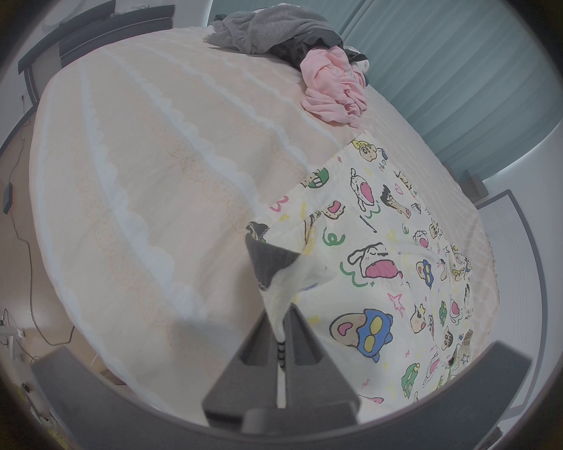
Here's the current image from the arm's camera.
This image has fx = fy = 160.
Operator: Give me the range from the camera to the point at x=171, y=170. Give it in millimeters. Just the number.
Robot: 98
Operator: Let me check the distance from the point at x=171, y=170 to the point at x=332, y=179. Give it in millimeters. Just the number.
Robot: 146
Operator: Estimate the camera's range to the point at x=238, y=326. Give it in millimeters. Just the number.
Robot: 82
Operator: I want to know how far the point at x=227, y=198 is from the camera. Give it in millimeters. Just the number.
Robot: 108
